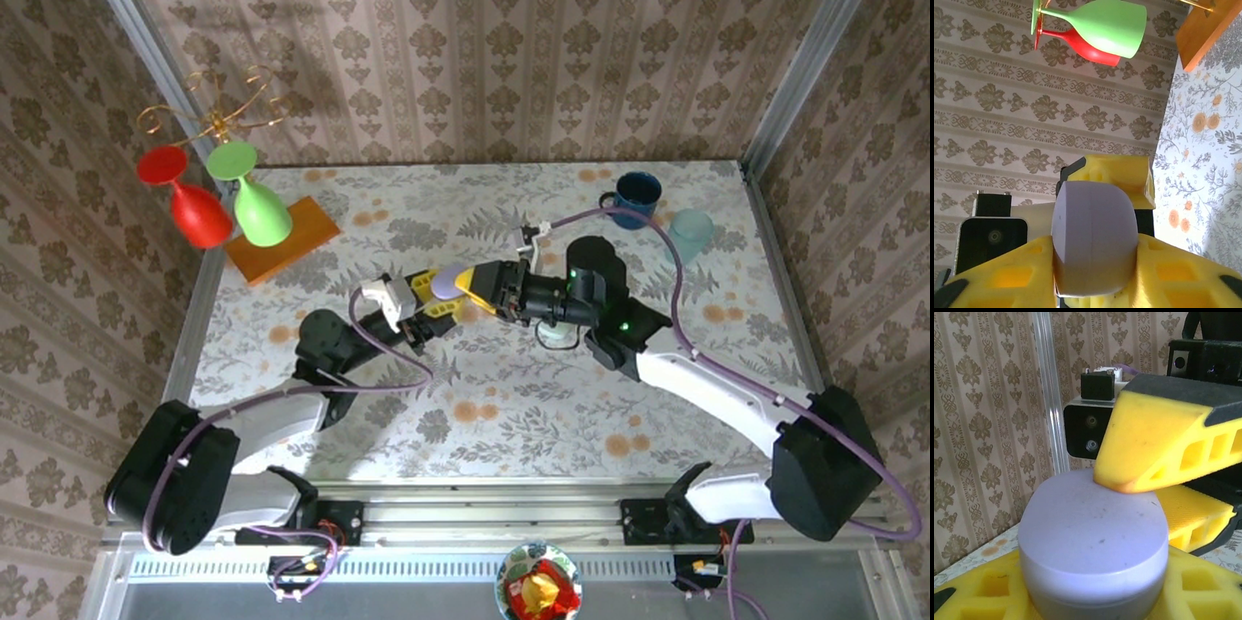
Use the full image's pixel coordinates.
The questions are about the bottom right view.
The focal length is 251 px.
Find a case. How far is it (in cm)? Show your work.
Location: (1093, 531)
Opposite edges: (1019, 544), (1168, 544)
Size in pixels = 1168 - 1019 = 149 px
True size ≈ 3.5 cm
Distance from the camera = focal length × true size / size in pixels = 251 × 3.5 / 149 = 5.9 cm
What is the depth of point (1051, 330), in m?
0.80
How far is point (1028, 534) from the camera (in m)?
0.06
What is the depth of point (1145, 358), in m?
0.69
